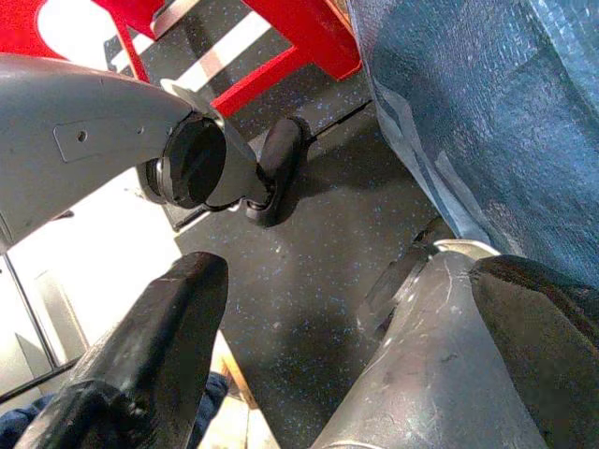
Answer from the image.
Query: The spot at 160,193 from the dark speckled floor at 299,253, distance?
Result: 411 millimetres
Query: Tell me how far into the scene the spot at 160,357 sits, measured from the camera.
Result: The spot at 160,357 sits about 62 millimetres away.
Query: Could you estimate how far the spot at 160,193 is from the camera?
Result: Its depth is about 289 millimetres.
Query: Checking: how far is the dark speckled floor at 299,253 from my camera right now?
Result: About 678 millimetres.
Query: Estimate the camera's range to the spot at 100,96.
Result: The spot at 100,96 sits about 205 millimetres away.
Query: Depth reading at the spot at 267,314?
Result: 718 millimetres, roughly.
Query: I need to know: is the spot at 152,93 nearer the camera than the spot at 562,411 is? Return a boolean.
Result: False
